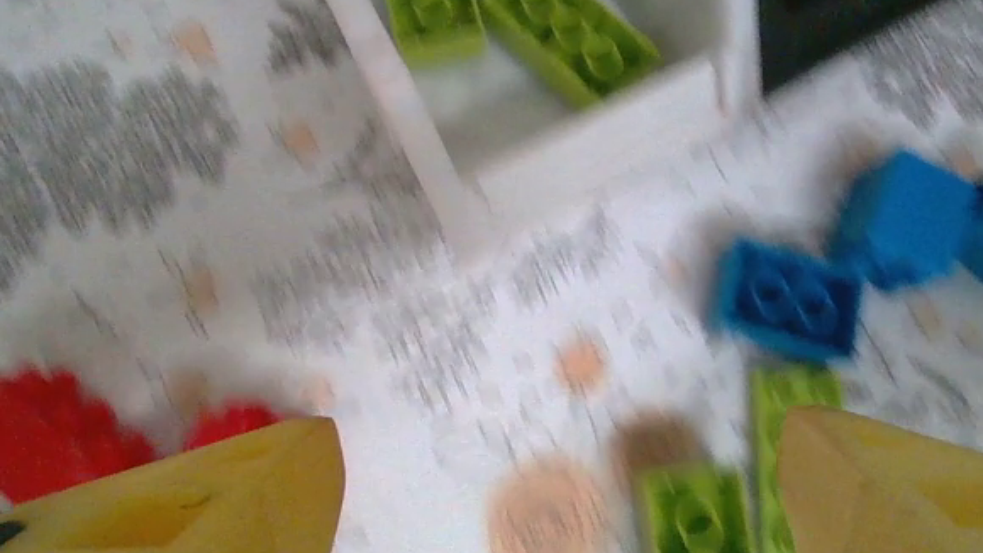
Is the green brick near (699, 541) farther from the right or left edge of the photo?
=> Left
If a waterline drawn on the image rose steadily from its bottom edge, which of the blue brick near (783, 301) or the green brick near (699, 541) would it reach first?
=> The green brick
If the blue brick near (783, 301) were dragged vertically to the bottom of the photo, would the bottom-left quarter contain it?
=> No
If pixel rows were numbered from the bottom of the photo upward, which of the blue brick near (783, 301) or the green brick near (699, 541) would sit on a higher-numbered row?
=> The blue brick
